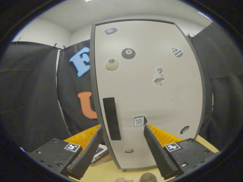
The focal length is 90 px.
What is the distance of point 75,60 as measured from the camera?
92.5cm

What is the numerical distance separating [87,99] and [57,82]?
0.528 meters

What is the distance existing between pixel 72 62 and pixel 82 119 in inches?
32.82

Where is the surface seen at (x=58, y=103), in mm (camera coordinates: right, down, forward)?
(-780, 171, 841)

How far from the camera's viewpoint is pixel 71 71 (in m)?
0.927

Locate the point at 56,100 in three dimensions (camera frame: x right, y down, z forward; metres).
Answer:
(-0.772, 0.120, 0.800)

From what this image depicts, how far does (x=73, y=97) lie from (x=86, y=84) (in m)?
0.250

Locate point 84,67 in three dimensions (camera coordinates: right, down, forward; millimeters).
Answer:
(-438, -316, 917)

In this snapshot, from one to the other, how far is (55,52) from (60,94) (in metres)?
0.701

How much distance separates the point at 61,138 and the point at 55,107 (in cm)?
46.1

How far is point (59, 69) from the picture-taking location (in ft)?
2.942

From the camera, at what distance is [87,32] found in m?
1.418

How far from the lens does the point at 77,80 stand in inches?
36.23

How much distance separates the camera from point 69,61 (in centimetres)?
93.3

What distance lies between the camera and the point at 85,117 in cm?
88.1

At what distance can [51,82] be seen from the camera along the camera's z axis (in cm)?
75.5

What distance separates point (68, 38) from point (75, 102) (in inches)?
76.90

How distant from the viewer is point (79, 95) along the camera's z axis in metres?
0.890
